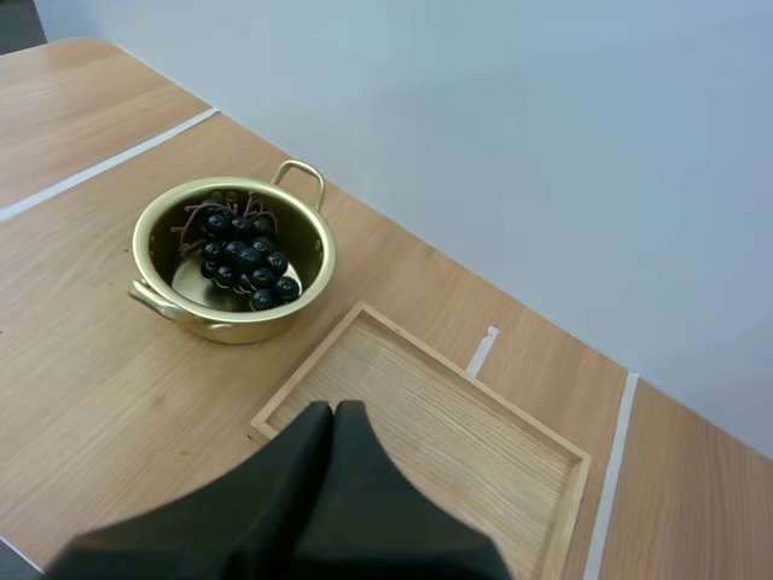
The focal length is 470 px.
Tell me how wide the round gold metal pot is.
Answer:
0.164m, roughly.
Check which of the round gold metal pot and the wooden tray is farther from the camera.
Answer:
The wooden tray.
